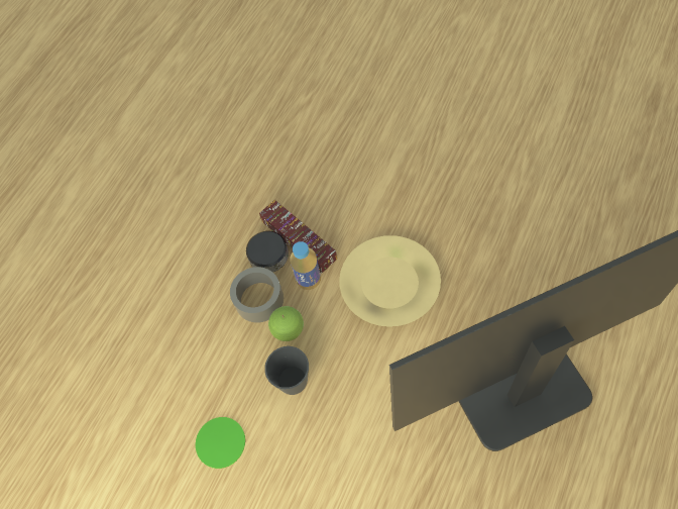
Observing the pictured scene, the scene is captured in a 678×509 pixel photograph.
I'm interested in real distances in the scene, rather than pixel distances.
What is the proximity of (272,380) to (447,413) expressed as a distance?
323mm

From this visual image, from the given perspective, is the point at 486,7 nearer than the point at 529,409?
No

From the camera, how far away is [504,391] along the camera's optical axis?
123.4 centimetres

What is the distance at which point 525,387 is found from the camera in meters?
1.115

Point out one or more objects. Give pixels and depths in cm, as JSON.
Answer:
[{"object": "plate", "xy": [389, 281], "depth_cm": 136.4}, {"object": "box", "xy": [297, 233], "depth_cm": 139.4}, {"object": "bottle", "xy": [305, 266], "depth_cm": 129.1}]

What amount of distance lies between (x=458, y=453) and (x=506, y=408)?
0.119m

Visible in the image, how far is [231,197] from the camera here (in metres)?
1.497

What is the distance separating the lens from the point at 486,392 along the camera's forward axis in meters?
1.236

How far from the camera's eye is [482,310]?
132.2cm

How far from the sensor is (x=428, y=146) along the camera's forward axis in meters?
1.516

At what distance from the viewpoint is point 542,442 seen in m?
1.196

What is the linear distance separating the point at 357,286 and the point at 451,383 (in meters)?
0.403

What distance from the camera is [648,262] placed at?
3.011 feet

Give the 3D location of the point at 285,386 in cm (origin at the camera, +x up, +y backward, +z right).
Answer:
(-24.9, -127.8, -10.2)

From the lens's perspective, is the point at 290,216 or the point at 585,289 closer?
the point at 585,289

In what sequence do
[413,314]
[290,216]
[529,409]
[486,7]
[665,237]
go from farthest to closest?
1. [486,7]
2. [290,216]
3. [413,314]
4. [529,409]
5. [665,237]

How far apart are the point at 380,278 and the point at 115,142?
727 millimetres

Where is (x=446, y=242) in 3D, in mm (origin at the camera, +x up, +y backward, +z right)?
(24, -1399, 221)
